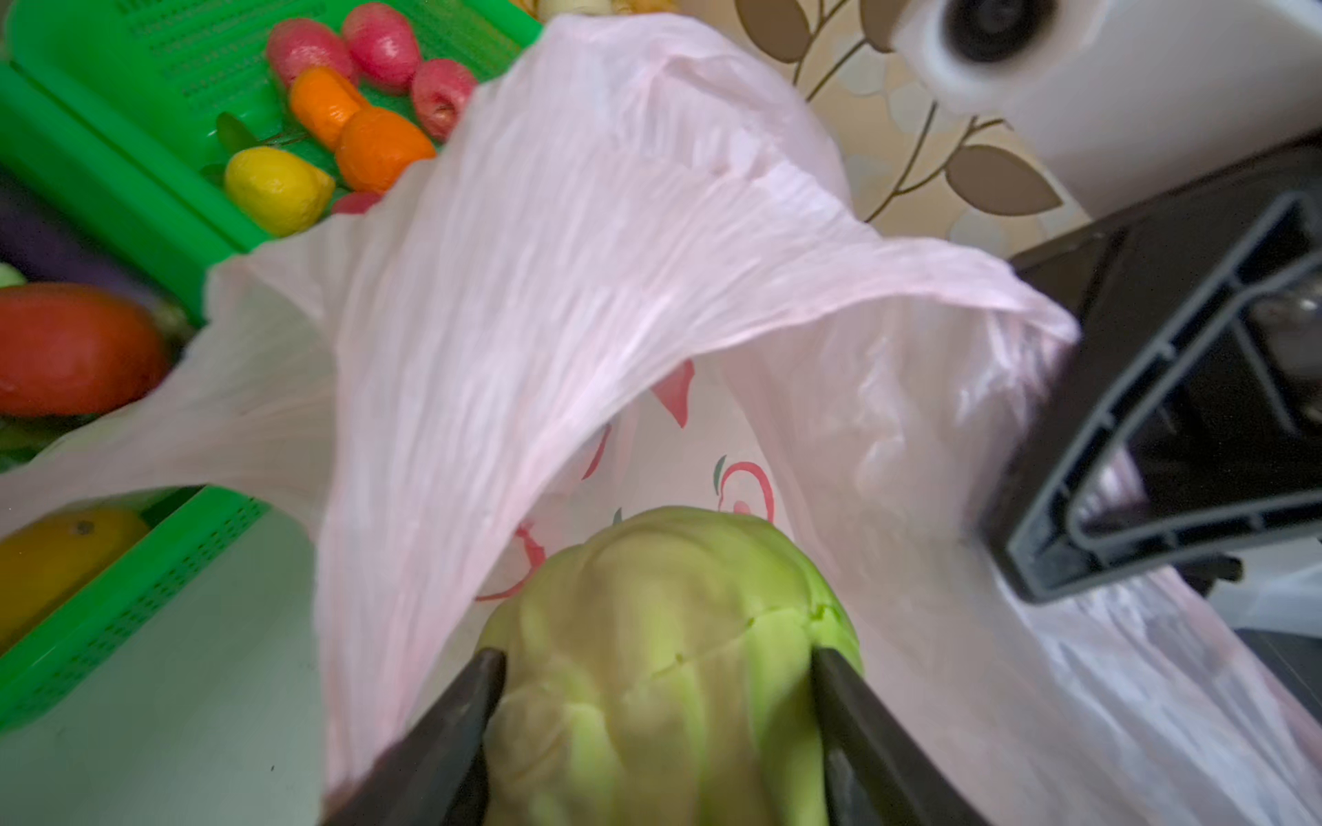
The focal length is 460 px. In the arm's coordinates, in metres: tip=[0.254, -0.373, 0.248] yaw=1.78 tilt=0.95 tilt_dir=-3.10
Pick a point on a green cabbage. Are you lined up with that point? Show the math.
Green cabbage: pixel (665, 572)
Going straight down, the gripper lands at: (656, 678)
Offset right in the image ≈ -0.004 m
Offset up in the image ≈ 0.016 m
Image right, in the arm's axes = (cos(yaw), sin(yaw)) = (cos(1.78), sin(1.78)) = (-0.208, 0.978)
Image up, in the arm's axes = (-sin(yaw), cos(yaw)) = (-0.978, -0.208)
Move = offset right × image right + offset up × image up = -0.004 × (-0.208, 0.978) + 0.016 × (-0.978, -0.208) = (-0.015, -0.007) m
New position = tip + move = (0.254, -0.373) + (-0.015, -0.007) = (0.239, -0.380) m
Distance to move = √((-0.015)² + (-0.007)²) = 0.017 m
Lined up (within 0.02 m)? 0.017 < 0.02, so yes
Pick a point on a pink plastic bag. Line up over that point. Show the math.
Pink plastic bag: pixel (572, 250)
Going straight down, the gripper lands at: (656, 678)
Offset right in the image ≈ -0.025 m
Offset up in the image ≈ 0.061 m
Image right, in the arm's axes = (cos(yaw), sin(yaw)) = (cos(1.78), sin(1.78)) = (-0.208, 0.978)
Image up, in the arm's axes = (-sin(yaw), cos(yaw)) = (-0.978, -0.208)
Move = offset right × image right + offset up × image up = -0.025 × (-0.208, 0.978) + 0.061 × (-0.978, -0.208) = (-0.054, -0.037) m
New position = tip + move = (0.254, -0.373) + (-0.054, -0.037) = (0.200, -0.410) m
Distance to move = √((-0.054)² + (-0.037)²) = 0.065 m
Lined up before moving (within 0.02 m)? 0.065 ≥ 0.02, so no
